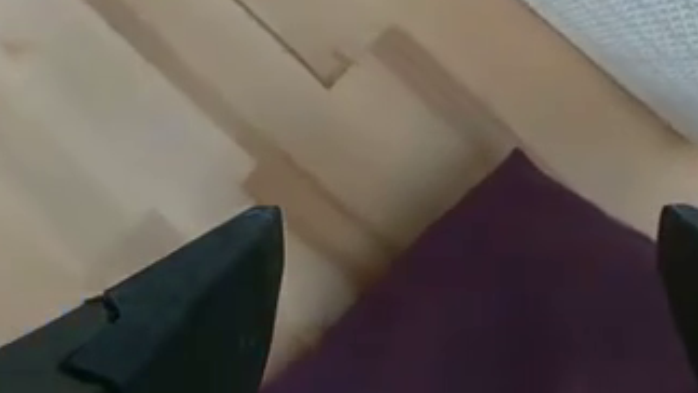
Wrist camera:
Which is closer to the camera if you compare the maroon cloth seen at (491, 322) and the spot at pixel (329, 234)? Reply in plain English.
The maroon cloth seen at (491, 322) is the nearer one.
What's the distance from my viewpoint to the spot at pixel (521, 236)? Reply in plain English.
It's 10.4 in away.
Which is the more faraway one, the spot at pixel (526, 333) or the spot at pixel (253, 277)? Reply in plain English.
Farther: the spot at pixel (526, 333)
